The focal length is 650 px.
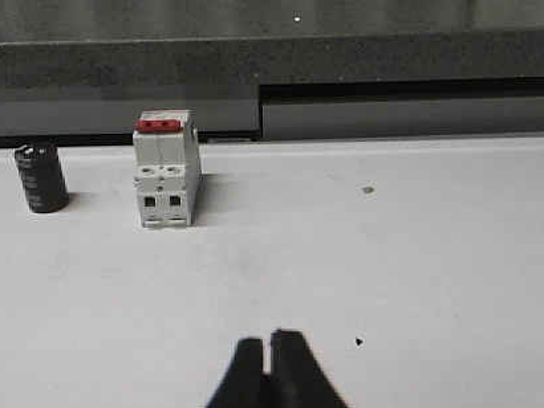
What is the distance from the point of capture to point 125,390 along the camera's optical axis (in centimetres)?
33.2

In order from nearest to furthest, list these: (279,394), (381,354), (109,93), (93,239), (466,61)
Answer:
(279,394) → (381,354) → (93,239) → (466,61) → (109,93)

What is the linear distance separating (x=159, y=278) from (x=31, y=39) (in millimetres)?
254

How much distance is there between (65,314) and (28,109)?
0.830ft

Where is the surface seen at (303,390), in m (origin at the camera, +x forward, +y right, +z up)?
(0.091, 0.004, -0.026)

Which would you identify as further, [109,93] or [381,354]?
[109,93]

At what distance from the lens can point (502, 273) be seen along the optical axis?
401 mm

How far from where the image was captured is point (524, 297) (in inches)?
14.98

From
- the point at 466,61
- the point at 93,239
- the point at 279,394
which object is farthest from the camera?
the point at 466,61

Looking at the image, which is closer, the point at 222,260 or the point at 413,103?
the point at 222,260

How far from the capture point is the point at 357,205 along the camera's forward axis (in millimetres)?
475

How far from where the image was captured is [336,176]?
51.4 cm

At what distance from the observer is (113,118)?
1.872 ft

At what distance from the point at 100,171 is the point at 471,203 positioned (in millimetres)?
294

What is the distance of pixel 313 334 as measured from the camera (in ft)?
1.178

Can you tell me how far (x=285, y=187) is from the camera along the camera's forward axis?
1.652ft

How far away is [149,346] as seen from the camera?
35.9cm

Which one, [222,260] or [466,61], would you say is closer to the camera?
[222,260]

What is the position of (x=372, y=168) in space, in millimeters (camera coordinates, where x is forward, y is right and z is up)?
(522, 80, 28)

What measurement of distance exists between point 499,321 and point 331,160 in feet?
0.701

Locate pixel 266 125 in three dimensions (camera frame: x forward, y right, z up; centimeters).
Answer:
(57.5, -0.5, 7.0)

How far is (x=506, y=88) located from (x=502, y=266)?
0.687ft

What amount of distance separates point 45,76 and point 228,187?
0.594 feet
